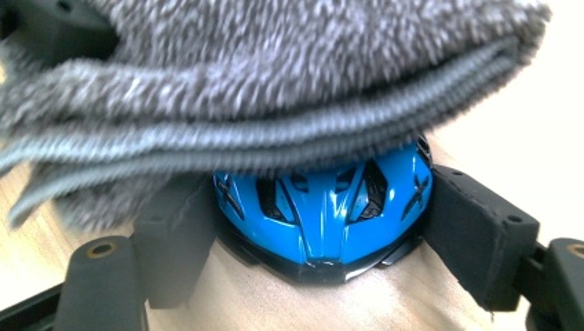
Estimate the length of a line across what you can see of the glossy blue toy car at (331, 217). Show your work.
True size ≈ 6.5 cm
Edges: (220, 237), (426, 201)
Size in the image = √((426 - 220)² + (237 - 201)²) = 209 px
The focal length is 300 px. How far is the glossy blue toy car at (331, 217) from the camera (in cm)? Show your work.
Distance from the camera = focal length × true size / size in the image = 300 × 6.5 / 209 = 9.3 cm
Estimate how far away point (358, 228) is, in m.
0.085
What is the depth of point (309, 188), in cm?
8.8
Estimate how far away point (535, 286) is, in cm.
6.4
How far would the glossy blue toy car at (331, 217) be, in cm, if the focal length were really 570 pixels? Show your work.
Distance from the camera = focal length × true size / size in the image = 570 × 6.5 / 209 = 17.7 cm
